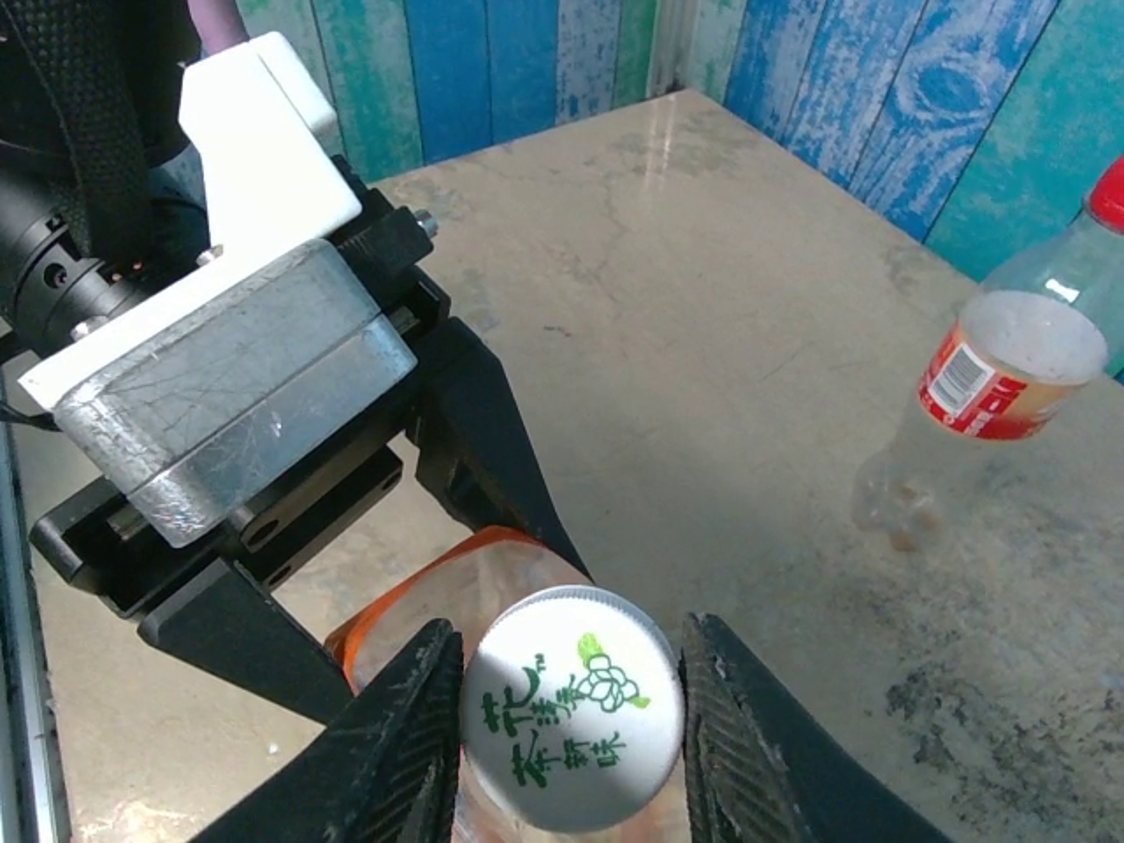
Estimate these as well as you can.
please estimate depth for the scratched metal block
0.084 meters.
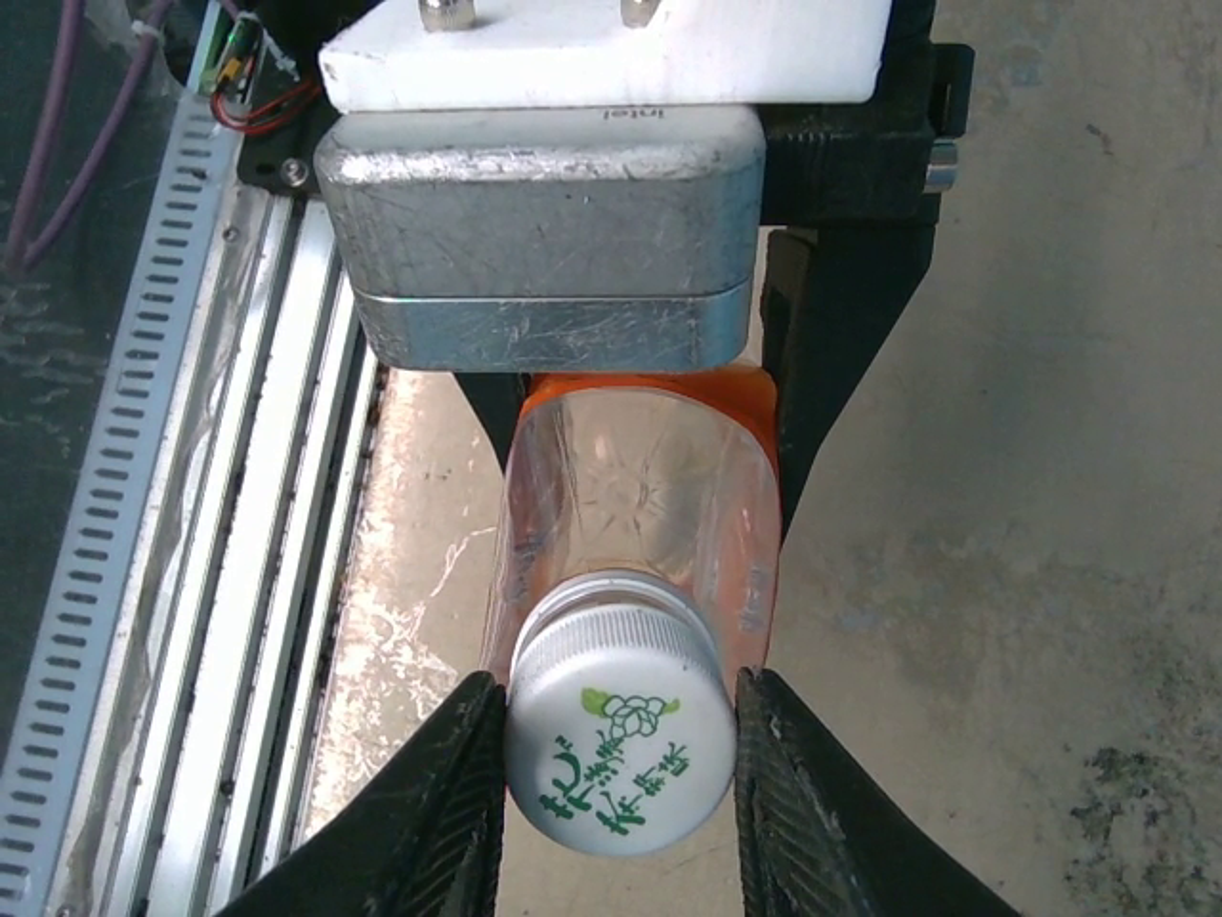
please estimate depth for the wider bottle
0.101 meters.
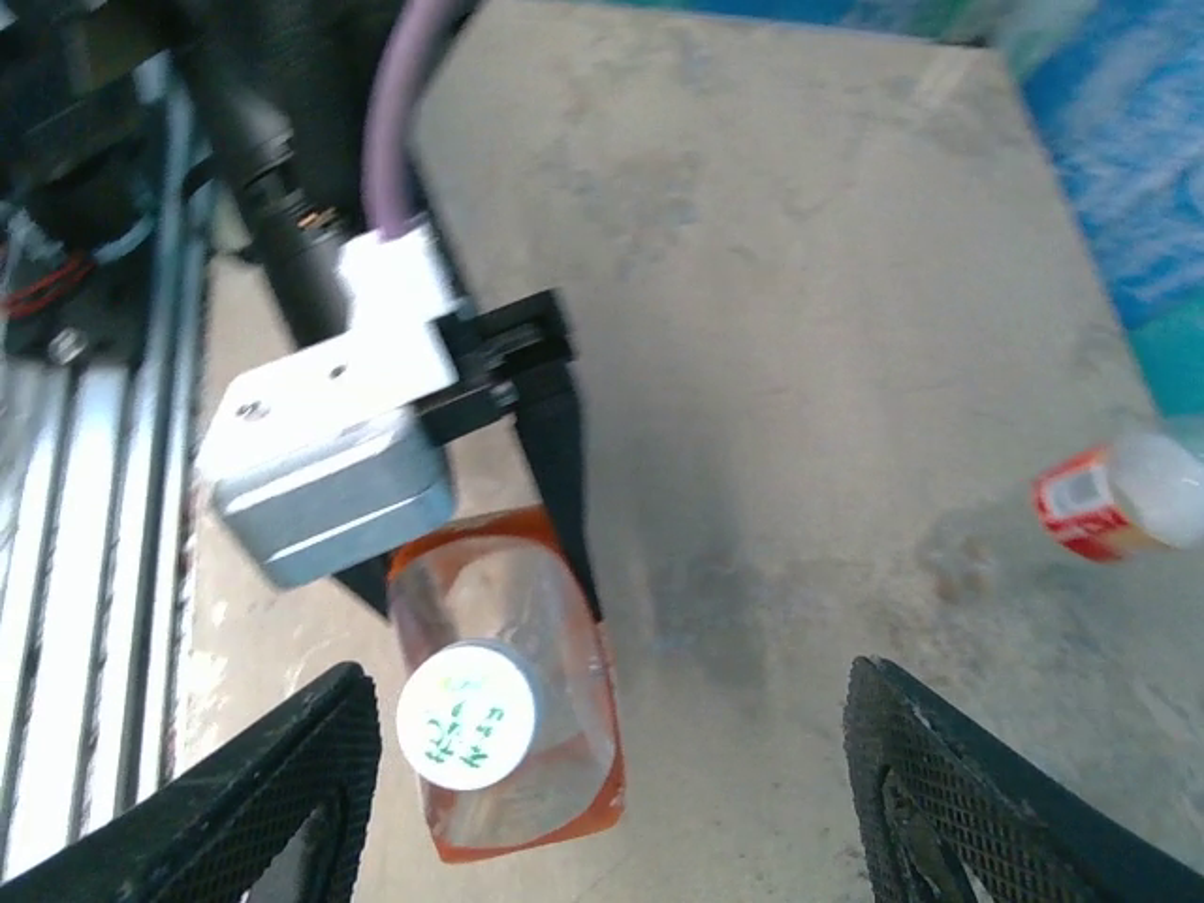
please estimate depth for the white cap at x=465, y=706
0.153 meters.
